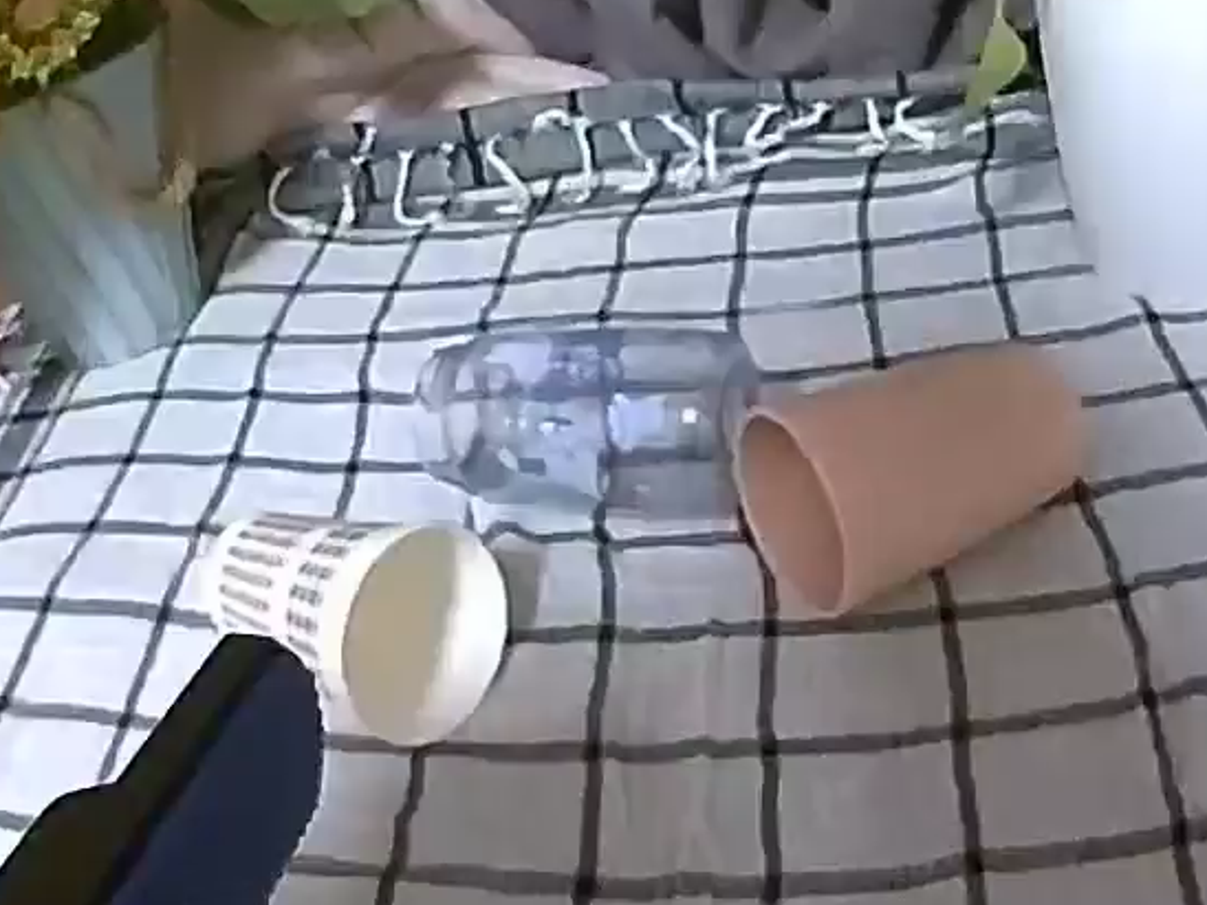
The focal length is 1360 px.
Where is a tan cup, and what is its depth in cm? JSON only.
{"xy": [873, 481], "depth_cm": 42.2}
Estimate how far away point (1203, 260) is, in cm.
58.1
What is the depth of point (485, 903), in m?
0.358
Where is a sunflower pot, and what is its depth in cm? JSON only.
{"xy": [78, 203], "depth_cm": 60.6}
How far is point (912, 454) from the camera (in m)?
0.433
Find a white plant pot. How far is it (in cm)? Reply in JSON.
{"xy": [1192, 104], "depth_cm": 53.4}
